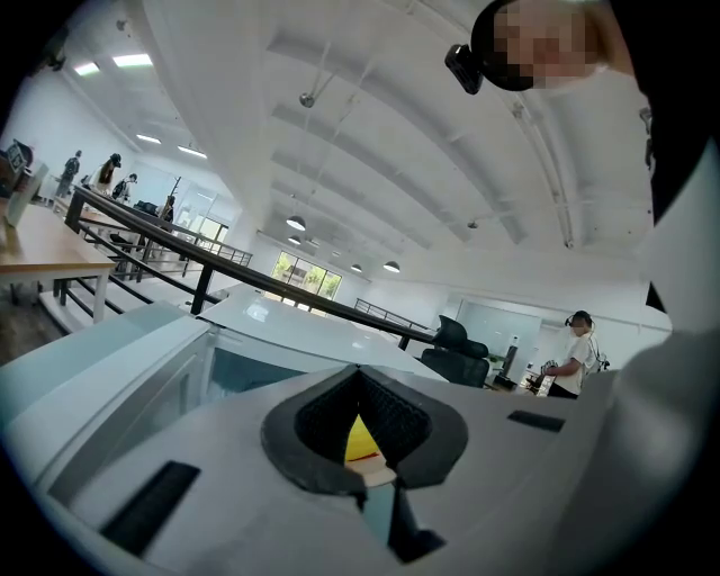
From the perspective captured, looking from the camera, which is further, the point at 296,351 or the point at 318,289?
the point at 318,289

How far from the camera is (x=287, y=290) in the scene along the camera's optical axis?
86.0cm

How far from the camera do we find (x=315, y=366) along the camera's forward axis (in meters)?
0.221

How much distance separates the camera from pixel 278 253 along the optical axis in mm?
5783

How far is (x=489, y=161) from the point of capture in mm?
1934

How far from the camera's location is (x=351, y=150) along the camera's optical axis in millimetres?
2873

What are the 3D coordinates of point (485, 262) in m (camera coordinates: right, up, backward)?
(3.660, 0.667, -4.263)

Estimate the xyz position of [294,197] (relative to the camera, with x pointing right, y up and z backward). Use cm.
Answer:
(-204.1, 277.4, -480.5)

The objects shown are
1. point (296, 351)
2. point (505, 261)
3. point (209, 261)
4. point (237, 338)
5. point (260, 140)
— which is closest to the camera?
point (237, 338)

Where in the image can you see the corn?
[361,440]

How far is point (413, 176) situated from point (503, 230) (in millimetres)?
2421

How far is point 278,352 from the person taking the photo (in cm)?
19.7

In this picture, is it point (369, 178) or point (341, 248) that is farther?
point (341, 248)

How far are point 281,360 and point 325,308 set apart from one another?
2.511 feet

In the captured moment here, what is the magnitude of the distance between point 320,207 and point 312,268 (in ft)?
7.227

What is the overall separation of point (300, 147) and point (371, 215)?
264.8 centimetres

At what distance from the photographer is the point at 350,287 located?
6932mm

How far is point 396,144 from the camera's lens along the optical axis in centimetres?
252.0
